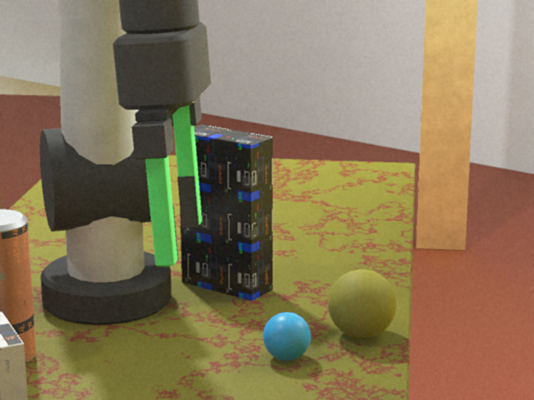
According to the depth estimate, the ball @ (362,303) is 1.09 m from the camera.
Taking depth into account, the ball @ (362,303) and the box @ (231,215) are 0.18 m apart.
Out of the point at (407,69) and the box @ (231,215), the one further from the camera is the point at (407,69).
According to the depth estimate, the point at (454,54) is 3.37 m from the camera.
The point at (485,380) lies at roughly 2.72 m from the camera.
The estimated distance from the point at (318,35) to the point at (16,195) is 1.41 m.
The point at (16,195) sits 4.08 m from the camera.
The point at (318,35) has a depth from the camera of 4.77 m.
